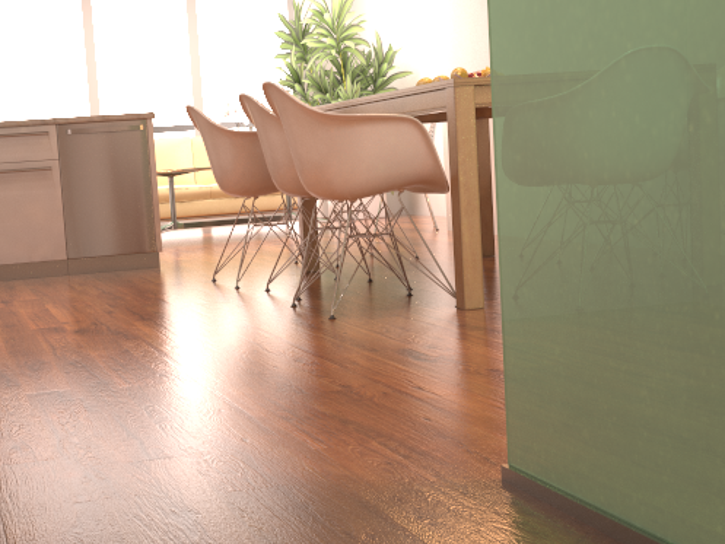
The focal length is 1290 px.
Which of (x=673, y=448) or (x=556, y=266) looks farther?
(x=556, y=266)

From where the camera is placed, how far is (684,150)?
166 cm

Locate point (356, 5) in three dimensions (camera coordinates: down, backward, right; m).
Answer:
(-2.63, -12.86, -0.07)

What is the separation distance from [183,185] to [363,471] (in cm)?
862

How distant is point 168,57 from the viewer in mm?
12467

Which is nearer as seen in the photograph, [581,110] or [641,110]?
[641,110]

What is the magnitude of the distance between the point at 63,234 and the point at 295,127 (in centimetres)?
297

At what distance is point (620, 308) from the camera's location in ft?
6.03

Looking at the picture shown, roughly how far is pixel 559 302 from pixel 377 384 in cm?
127

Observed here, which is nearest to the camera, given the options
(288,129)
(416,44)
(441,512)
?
(441,512)

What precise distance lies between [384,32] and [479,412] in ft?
31.8

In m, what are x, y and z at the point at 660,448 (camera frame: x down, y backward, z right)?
(0.24, -1.77, 0.39)

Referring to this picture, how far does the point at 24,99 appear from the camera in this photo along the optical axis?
12.0m

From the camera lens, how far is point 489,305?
473cm

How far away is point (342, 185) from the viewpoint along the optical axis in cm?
464

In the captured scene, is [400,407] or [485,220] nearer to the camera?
[400,407]

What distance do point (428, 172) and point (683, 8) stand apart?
9.98 feet

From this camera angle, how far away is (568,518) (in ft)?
6.55

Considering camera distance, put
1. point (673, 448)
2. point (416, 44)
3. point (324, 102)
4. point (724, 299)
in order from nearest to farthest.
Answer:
point (724, 299), point (673, 448), point (416, 44), point (324, 102)

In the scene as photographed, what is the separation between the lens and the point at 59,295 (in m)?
6.08

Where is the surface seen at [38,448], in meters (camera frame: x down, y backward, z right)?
(0.37, -2.66, -0.68)

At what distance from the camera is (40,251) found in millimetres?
7203

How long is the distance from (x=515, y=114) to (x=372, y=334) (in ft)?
6.86
